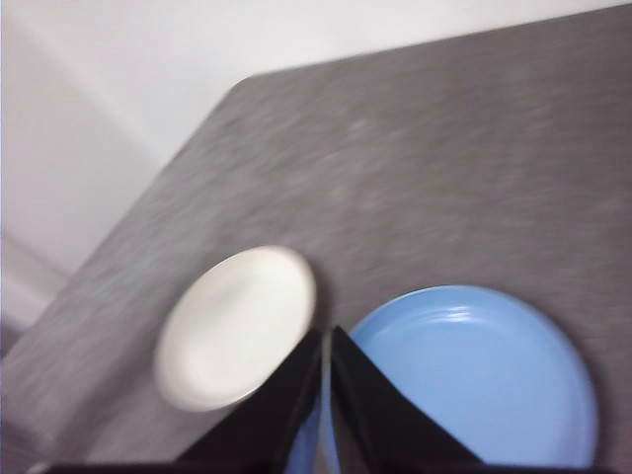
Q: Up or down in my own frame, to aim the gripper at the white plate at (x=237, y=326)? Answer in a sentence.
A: For pointing at the white plate at (x=237, y=326), the required vertical shift in the gripper's frame is down.
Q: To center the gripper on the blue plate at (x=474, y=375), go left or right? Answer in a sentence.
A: To center on the blue plate at (x=474, y=375), the arm must translate right.
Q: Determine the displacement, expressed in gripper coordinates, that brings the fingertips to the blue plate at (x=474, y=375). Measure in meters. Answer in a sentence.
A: Measured from the fingertips in the end effector's frame, the blue plate at (x=474, y=375) lies 0.120 m to the right, 0.162 m down and 0.188 m forward.
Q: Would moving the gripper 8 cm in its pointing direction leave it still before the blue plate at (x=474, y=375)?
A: yep
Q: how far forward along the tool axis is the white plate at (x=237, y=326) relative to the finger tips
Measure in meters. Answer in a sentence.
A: Along the gripper's pointing direction, the white plate at (x=237, y=326) lies ahead of the fingertips by 0.334 m.
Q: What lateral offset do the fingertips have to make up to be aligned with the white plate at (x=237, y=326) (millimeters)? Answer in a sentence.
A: Centering the tool tip on the white plate at (x=237, y=326) calls for a sideways translation of 99 mm to the left.
